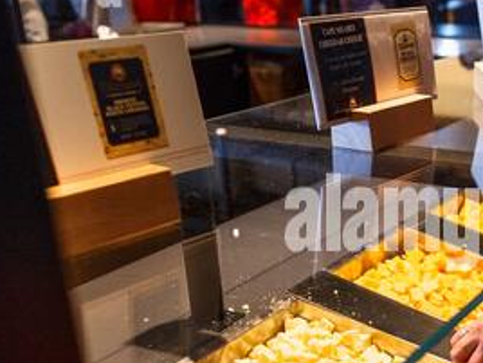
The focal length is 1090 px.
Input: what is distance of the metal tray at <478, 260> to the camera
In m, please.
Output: approx. 1.056 meters
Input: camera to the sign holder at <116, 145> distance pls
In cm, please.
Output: approx. 93.5 centimeters
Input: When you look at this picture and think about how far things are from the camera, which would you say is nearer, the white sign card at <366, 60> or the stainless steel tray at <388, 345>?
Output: the stainless steel tray
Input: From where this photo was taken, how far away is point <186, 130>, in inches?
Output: approx. 38.9 inches
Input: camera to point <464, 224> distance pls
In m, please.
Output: approx. 1.097 meters
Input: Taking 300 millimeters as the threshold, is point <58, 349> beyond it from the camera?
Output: yes
